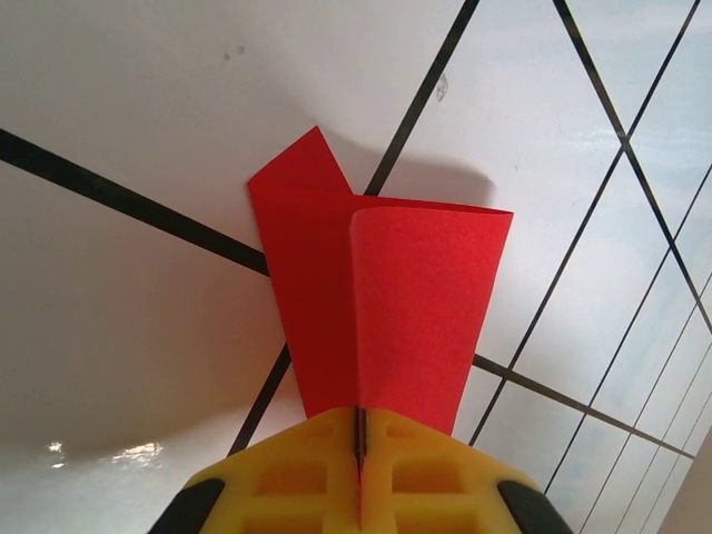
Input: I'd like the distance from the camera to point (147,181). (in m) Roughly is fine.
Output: Roughly 0.07 meters
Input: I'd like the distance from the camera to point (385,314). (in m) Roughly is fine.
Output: Roughly 0.10 meters
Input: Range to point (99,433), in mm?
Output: Roughly 81 millimeters
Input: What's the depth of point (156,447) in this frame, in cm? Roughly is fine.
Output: Roughly 9 centimeters
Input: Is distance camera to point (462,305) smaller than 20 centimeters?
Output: Yes
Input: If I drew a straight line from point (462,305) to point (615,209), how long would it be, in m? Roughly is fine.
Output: Roughly 0.11 meters
